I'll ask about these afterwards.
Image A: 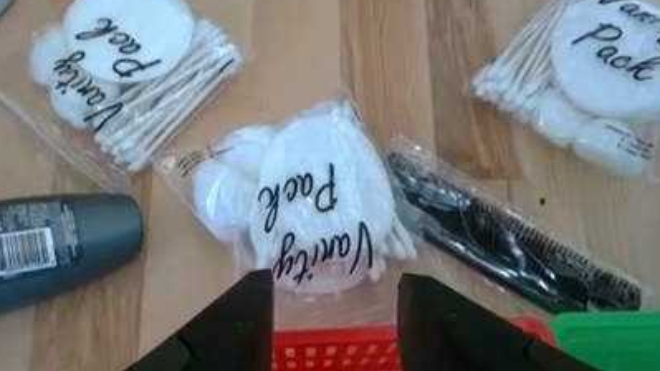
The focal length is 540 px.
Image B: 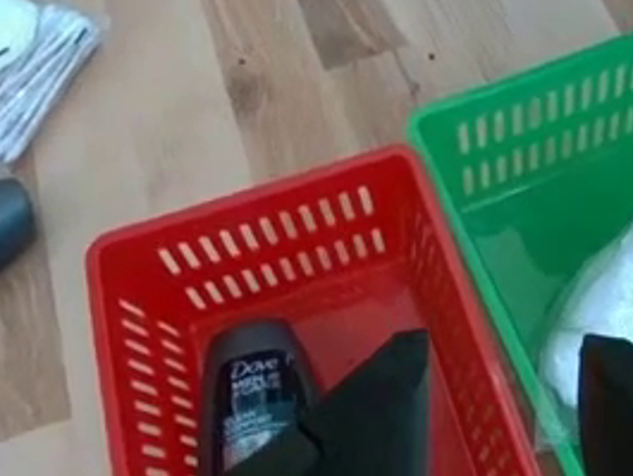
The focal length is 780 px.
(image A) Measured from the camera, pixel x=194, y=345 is 70mm away.
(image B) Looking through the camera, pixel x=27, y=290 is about 328mm away.
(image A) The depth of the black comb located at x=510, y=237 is 245mm.
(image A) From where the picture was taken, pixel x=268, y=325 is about 88mm away.
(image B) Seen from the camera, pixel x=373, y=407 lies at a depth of 79mm.
